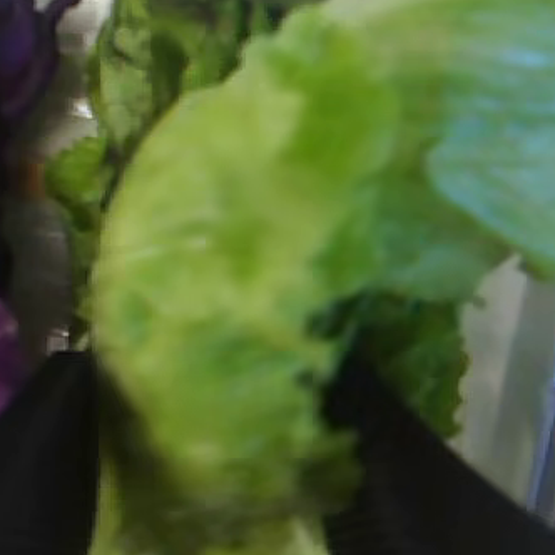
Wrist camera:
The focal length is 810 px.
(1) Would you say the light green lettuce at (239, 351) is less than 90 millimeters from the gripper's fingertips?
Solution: Yes.
